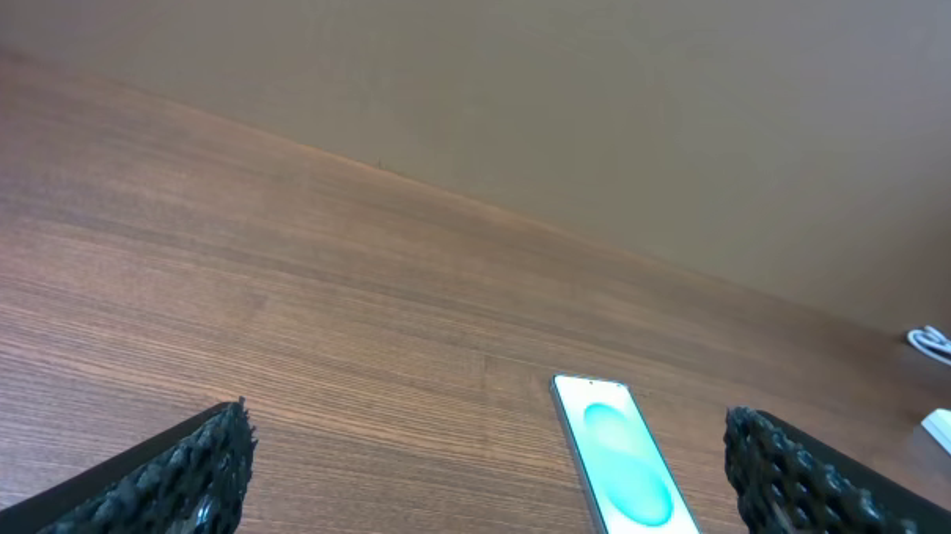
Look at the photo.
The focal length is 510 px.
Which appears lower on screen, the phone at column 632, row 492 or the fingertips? The phone at column 632, row 492.
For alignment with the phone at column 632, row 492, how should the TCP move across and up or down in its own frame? Right by 87 millimetres, then down by 210 millimetres.
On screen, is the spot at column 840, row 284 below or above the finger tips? Above.
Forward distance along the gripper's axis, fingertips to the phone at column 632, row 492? About 155 millimetres.
